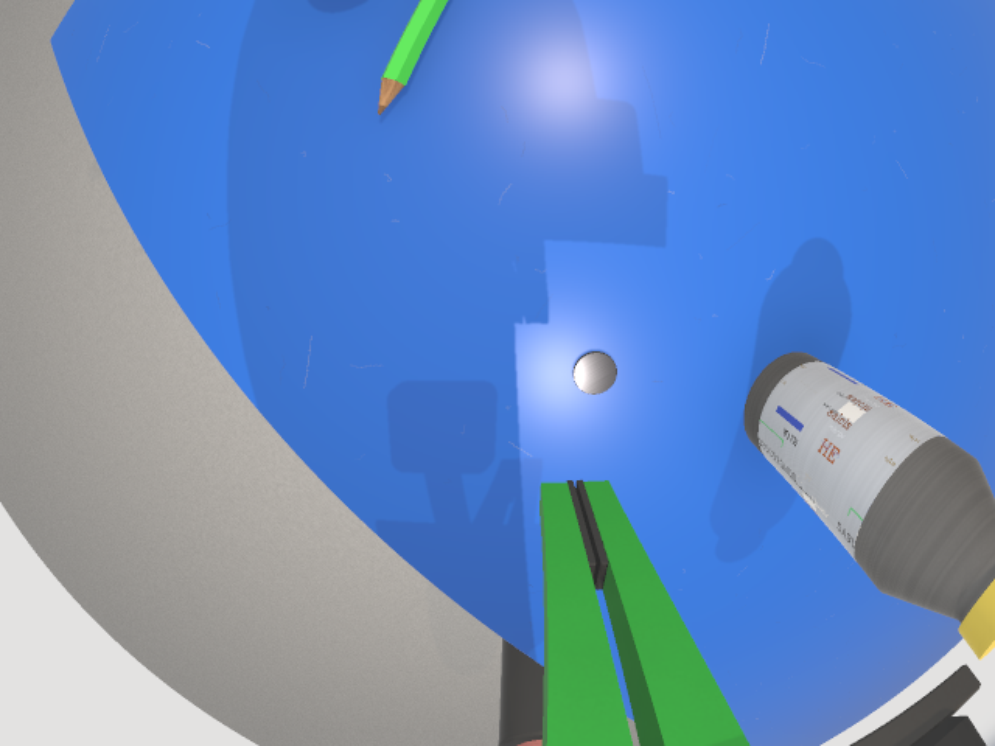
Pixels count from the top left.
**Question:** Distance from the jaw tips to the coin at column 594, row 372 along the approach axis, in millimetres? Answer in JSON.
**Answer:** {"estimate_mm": 73}

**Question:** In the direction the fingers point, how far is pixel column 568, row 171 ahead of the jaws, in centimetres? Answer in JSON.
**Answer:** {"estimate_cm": 7.3}

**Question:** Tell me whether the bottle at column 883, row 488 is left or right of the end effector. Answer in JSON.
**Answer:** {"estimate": "right"}

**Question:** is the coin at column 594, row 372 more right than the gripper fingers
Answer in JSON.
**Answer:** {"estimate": true}

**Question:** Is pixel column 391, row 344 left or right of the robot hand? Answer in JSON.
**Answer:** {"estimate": "left"}

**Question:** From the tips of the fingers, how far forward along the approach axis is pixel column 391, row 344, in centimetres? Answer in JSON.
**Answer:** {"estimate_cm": 7.7}

